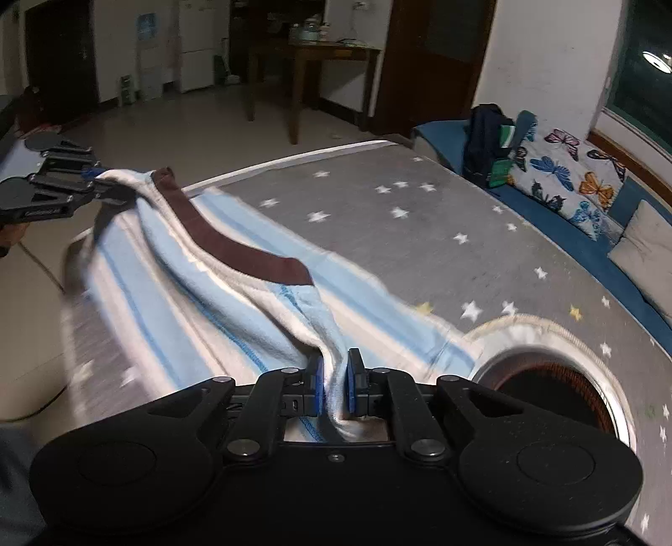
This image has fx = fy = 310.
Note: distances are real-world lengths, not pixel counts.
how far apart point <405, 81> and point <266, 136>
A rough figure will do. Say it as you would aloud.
one hundred twenty-seven centimetres
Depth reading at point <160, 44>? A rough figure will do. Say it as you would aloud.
two hundred sixty-three centimetres
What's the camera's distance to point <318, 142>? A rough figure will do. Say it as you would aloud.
two hundred twenty-five centimetres
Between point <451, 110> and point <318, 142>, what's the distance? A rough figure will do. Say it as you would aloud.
one hundred nine centimetres
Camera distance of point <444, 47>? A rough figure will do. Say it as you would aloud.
one hundred eighty-six centimetres
